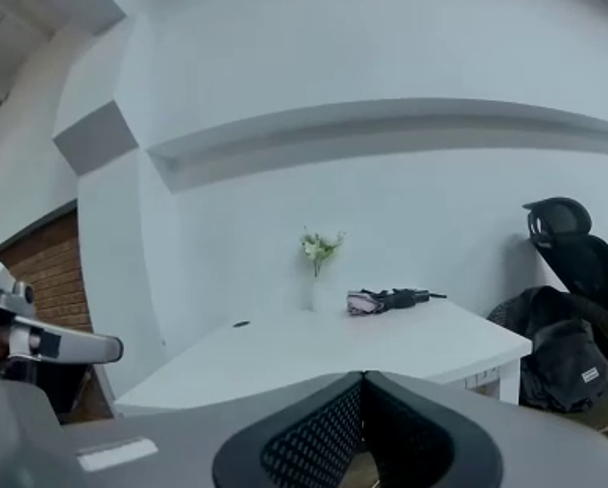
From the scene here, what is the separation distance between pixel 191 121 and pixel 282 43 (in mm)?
466

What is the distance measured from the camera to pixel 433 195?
859mm

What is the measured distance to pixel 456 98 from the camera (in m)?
0.706

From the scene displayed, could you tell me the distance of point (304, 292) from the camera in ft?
3.031

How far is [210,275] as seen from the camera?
0.987 metres

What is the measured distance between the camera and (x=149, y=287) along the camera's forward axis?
32.40 inches

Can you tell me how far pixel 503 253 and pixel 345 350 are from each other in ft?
2.846

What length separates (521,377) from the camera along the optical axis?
1.601ft

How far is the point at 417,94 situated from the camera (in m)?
0.730

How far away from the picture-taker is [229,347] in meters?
0.638

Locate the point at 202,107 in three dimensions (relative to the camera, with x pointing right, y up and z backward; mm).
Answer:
(-403, 515, -850)

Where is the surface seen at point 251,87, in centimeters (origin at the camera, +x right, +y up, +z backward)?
(-21.7, 58.1, -82.3)

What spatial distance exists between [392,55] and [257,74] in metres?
0.522

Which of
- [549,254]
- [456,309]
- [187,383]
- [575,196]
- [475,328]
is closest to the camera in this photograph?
[475,328]

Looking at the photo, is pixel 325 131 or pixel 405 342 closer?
pixel 405 342

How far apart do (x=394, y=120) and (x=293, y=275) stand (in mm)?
772

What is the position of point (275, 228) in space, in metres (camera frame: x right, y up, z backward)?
(-0.115, 0.062, -0.952)

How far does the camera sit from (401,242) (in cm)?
87.2

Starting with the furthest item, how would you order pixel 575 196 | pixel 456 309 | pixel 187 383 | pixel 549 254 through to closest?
pixel 575 196
pixel 549 254
pixel 456 309
pixel 187 383

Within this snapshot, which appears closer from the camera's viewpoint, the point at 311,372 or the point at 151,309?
the point at 311,372

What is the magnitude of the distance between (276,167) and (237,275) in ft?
1.513

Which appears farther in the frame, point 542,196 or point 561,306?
point 542,196

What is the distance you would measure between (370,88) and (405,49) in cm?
26.5
